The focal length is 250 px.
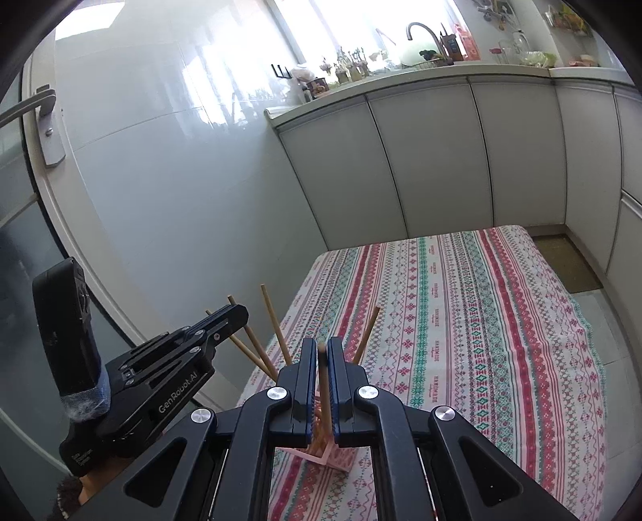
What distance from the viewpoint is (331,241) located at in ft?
3.961

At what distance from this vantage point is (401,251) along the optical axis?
1.958ft

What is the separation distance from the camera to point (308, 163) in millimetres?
975

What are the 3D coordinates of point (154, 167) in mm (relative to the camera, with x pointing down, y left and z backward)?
(-276, 404, -447)

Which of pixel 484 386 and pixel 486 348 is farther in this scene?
pixel 486 348

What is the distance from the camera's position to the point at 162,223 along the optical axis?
47.9 cm

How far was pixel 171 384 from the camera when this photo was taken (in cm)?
10.1

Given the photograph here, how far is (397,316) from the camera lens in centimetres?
44.1

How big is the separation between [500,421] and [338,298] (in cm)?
40.6

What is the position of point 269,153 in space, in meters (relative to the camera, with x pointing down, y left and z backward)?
(-0.506, 0.207, -0.864)

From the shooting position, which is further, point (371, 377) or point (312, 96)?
point (312, 96)

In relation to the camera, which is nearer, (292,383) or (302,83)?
(292,383)

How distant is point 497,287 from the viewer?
0.386 meters

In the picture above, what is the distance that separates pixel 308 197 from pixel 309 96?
2.075 feet

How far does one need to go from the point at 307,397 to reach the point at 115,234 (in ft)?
1.739

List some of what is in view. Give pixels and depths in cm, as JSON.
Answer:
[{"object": "cloth-covered table", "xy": [482, 321], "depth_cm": 35.1}]

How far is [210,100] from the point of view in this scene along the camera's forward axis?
0.582m

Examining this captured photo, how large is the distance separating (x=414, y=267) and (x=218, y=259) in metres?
0.504
